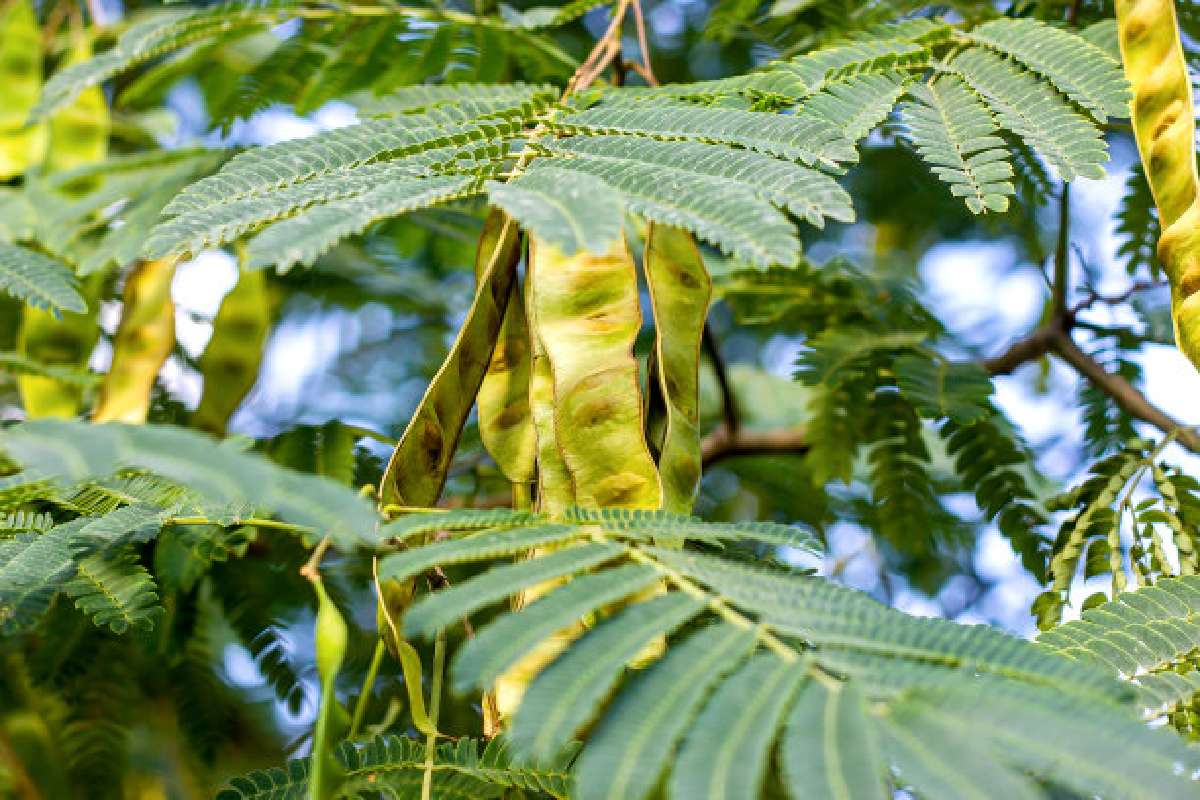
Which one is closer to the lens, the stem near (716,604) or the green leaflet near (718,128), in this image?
the stem
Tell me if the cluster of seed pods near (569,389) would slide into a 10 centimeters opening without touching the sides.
yes
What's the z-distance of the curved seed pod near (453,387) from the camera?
approx. 47.0 centimeters
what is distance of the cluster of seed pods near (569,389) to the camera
approx. 44.6 centimeters
